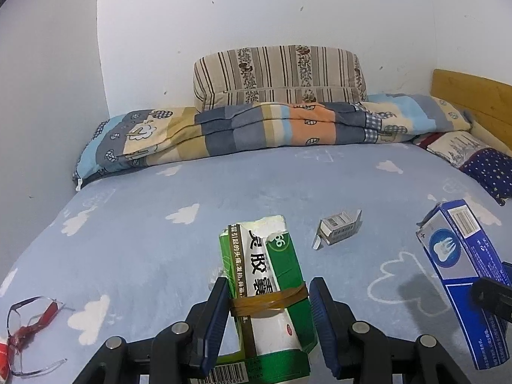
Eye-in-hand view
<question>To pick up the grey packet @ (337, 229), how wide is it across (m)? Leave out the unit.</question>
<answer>0.043</answer>
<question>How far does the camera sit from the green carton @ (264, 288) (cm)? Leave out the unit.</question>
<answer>10.9</answer>
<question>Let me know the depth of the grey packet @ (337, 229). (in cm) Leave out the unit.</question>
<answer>34.2</answer>
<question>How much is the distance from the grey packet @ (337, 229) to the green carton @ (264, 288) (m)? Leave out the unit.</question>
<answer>0.257</answer>
